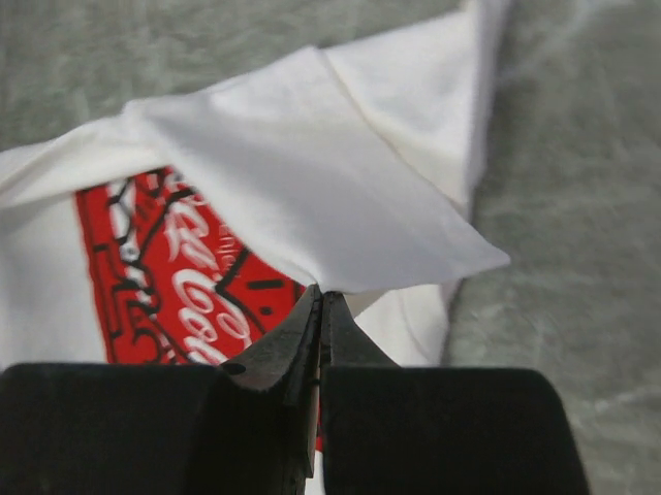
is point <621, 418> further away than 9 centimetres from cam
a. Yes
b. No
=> a.
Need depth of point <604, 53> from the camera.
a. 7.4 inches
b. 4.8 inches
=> a.
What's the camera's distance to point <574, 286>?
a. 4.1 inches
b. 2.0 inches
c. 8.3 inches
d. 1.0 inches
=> c.
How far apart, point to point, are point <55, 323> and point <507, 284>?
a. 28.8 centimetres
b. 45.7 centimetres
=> b.
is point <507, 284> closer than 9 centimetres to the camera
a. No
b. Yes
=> a.
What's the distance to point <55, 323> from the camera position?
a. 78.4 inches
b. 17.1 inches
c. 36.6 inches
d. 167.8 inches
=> b.
